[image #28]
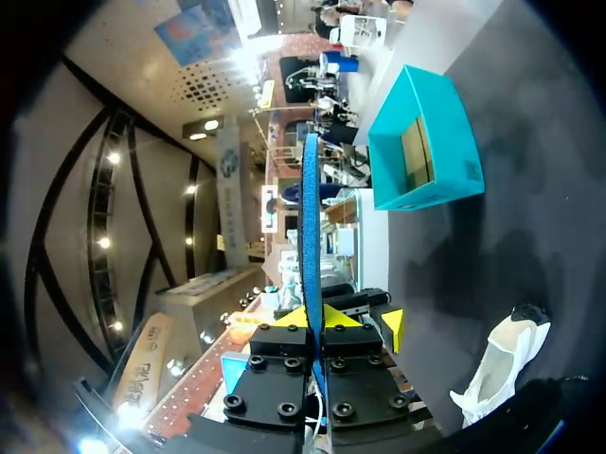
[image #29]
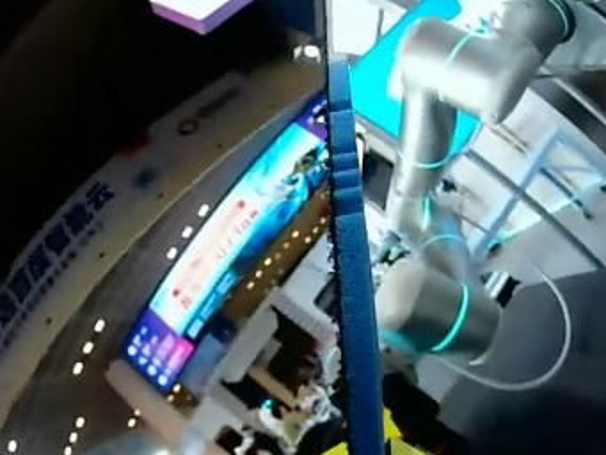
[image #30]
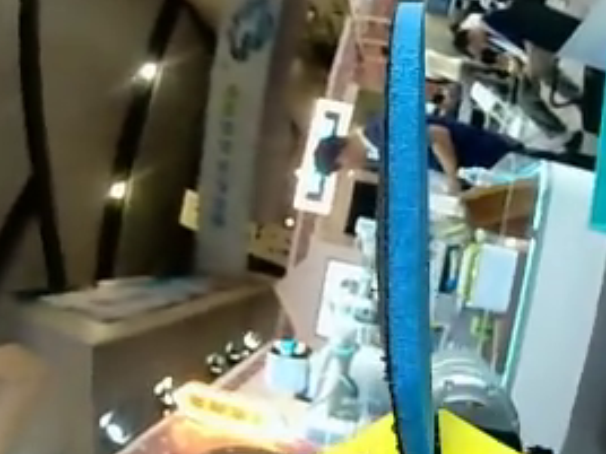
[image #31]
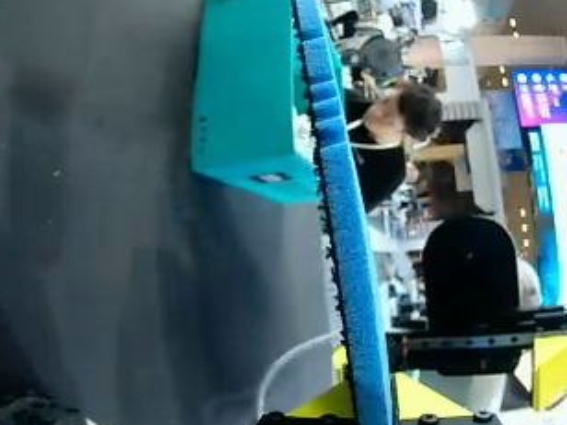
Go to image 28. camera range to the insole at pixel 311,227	8.1 cm
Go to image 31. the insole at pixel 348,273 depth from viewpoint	7.3 cm
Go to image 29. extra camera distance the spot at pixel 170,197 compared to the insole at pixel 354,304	515.3 cm
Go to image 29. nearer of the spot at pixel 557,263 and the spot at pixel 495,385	the spot at pixel 495,385
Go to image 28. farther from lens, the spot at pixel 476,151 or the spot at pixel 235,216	the spot at pixel 235,216
